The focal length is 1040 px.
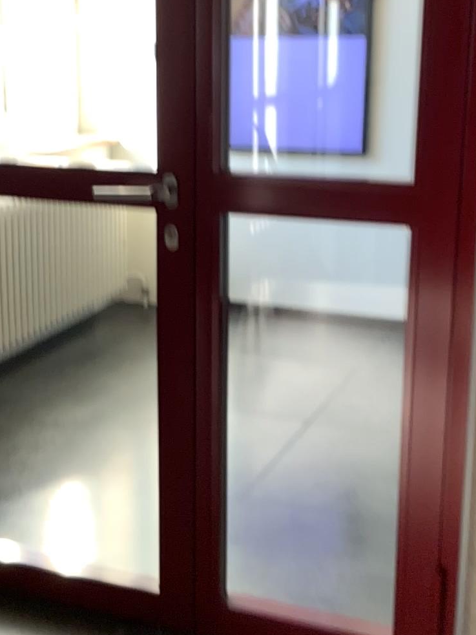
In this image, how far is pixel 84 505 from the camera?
3.08 metres

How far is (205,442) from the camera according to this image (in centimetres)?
232

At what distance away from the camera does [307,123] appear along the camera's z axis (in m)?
4.82

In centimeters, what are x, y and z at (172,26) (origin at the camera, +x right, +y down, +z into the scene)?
(-13, -59, 209)

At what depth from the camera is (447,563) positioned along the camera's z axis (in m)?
2.19

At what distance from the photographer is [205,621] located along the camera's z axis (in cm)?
243

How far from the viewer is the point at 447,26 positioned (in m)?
1.91

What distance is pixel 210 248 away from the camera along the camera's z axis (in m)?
2.21

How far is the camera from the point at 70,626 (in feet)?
8.33

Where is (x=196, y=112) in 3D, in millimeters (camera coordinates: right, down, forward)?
(-86, -422, 2131)

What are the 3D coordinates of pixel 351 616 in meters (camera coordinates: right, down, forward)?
(0.26, 0.69, 2.46)

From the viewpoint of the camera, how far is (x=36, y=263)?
445 cm
